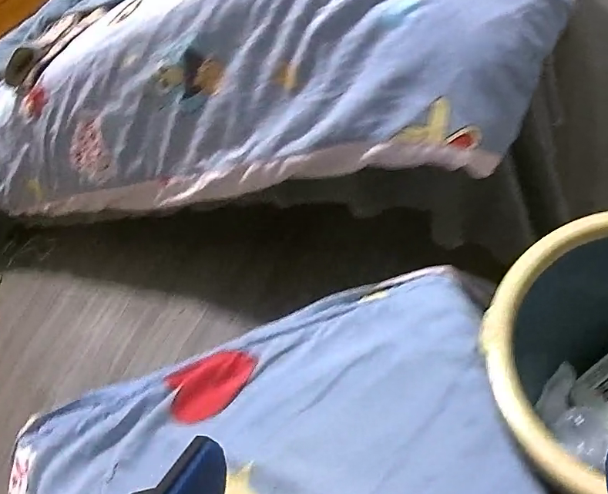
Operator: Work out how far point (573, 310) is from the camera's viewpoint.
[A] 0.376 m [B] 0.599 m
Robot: [A] 0.376 m
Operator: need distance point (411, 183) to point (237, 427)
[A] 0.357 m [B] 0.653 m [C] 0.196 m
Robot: [A] 0.357 m
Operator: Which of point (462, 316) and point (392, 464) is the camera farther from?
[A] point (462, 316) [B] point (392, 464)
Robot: [A] point (462, 316)
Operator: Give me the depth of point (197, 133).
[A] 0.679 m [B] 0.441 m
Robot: [A] 0.679 m
